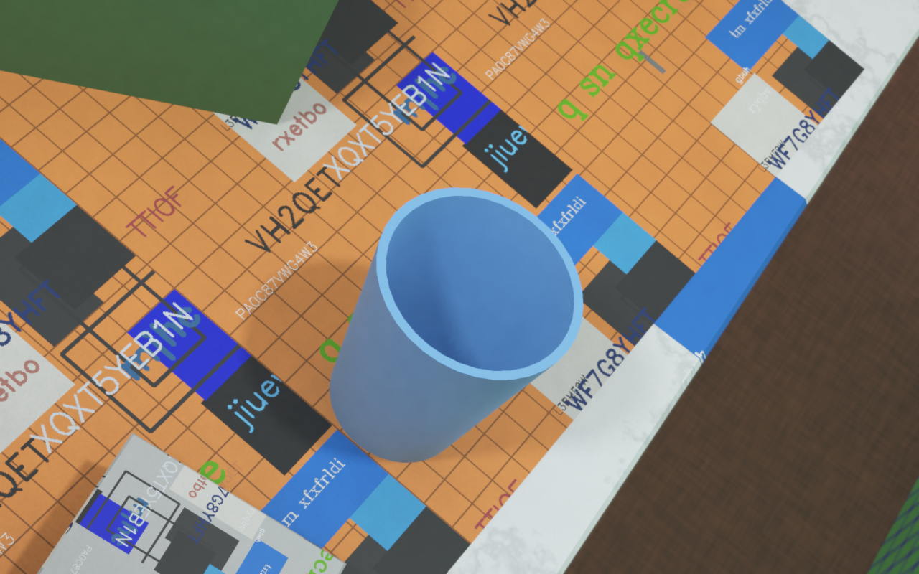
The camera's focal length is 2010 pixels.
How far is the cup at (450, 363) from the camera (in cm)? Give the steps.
Physical size: about 9.4 cm
Edges: (415, 462), (509, 200)
Size in pixels = sqrt((509 - 415)^2 + (462 - 200)^2) = 278 px
Distance from the camera = focal length * physical size / size in pixels = 2010 * 9.4 / 278 = 68.0 cm
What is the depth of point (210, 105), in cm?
69.9
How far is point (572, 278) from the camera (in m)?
0.620
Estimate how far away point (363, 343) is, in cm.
61.6
